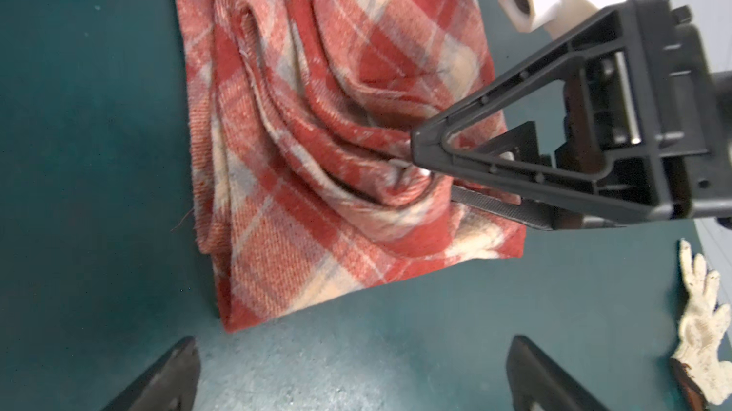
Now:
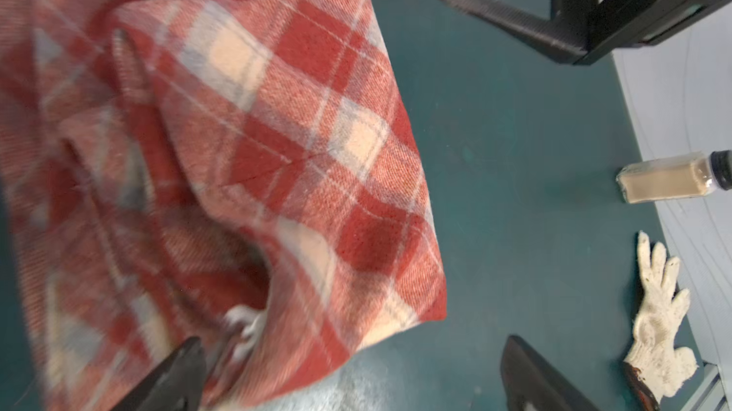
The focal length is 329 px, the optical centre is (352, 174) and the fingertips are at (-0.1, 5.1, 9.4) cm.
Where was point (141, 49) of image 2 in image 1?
out of view
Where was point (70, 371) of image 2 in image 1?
[234, 197]
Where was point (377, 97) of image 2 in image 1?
[474, 40]
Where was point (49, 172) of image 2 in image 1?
[217, 40]
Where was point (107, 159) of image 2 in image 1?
[273, 30]
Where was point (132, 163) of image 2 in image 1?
[288, 41]
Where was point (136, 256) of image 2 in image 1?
[292, 114]
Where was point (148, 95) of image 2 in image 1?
out of view
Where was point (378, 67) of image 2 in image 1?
[474, 17]
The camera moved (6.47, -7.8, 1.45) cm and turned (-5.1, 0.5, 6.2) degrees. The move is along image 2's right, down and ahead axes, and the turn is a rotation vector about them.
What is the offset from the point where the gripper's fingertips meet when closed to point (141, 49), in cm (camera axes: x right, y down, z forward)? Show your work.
In image 1: out of view, so can't triangulate
Depth by eye ≈ 17.0 cm
Right of the camera ≈ -11.0 cm
Down from the camera ≈ -6.0 cm
Offset = (right, down, depth) − fingertips = (-11.0, -6.0, 17.0) − (-0.1, 5.1, 9.4) = (-10.9, -11.1, 7.6) cm
Between the fingers? no
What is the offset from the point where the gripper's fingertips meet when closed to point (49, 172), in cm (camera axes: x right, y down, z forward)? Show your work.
In image 1: (217, 40)
Lens distortion: small
Without the rotation = (217, 40) rotated by (5.1, -0.5, -6.2) degrees = (192, 20)
Disparity in y = 20 − 172 = -152 px
Pixels from centre = 20 − 174 = -154 px
Depth = (focal length × move down − pixels from centre × move ahead) / disparity = (329 × (-7.8) − (-154) × 1.45) / (-152) = (-2566.2 − (-223.3)) / (-152) = -2342.9 / (-152) = 15.4 cm
Right of the camera = (x − centre x) × depth / focal length = (49 − 352) × 15.4 / 329 = -14.2 cm
Down from the camera = (y − centre y) × depth / focal length = (172 − 174) × 15.4 / 329 = -0.1 cm
Offset = (right, down, depth) − fingertips = (-14.2, -0.1, 15.4) − (-0.1, 5.1, 9.4) = (-14.1, -5.2, 6.0) cm
Between the fingers? no
